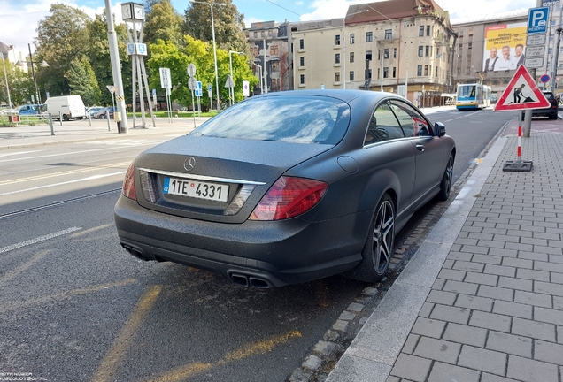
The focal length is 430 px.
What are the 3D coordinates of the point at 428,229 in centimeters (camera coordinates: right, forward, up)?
(174, 502, -45)

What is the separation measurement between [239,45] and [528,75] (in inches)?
2497

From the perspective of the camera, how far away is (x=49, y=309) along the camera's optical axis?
3.14 m

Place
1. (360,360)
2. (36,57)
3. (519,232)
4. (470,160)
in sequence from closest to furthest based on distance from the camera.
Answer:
(360,360)
(519,232)
(470,160)
(36,57)

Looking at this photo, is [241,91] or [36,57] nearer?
[241,91]

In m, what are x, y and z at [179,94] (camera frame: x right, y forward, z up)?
(-12.57, 52.28, 11.92)

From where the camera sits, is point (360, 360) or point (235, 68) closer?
point (360, 360)

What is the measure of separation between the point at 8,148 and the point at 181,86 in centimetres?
3766

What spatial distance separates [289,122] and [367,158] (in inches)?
27.8

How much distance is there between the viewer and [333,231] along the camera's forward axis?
2869 millimetres

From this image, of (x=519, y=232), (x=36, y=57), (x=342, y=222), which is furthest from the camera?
(x=36, y=57)

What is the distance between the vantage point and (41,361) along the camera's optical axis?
8.31 feet

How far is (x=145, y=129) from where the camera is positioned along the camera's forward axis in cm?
2600

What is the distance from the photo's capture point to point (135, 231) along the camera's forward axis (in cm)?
309

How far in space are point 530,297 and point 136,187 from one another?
3.04m

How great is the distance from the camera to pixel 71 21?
6756cm

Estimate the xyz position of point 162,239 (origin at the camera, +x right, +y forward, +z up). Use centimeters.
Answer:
(-83, 295, -33)

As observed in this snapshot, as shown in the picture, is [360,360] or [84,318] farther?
[84,318]

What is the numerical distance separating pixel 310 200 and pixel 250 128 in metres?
1.12

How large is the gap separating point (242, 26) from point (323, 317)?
7505cm

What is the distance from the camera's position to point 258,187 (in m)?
2.66

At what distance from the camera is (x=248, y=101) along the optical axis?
14.0 ft

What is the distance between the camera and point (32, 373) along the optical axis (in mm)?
2424
